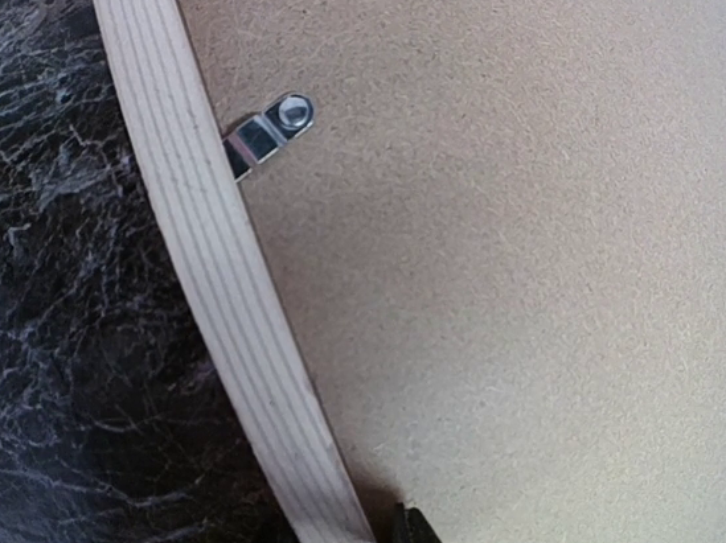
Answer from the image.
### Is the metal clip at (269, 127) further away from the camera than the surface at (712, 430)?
nope

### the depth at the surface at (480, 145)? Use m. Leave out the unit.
0.098

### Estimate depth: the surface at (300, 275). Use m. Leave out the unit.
0.089

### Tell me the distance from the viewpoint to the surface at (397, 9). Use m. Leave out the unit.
0.092

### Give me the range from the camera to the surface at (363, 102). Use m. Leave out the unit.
0.091

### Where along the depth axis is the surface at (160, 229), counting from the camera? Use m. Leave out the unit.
0.078

